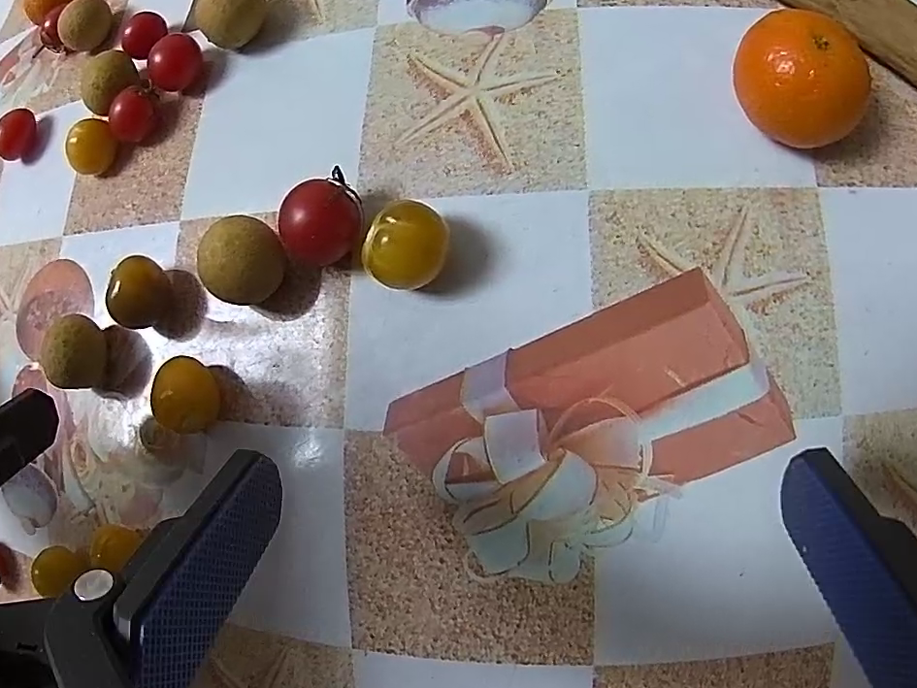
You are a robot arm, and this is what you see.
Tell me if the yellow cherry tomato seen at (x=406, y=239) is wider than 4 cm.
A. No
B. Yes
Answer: A. No
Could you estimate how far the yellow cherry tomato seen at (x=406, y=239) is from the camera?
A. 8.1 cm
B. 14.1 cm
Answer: B. 14.1 cm
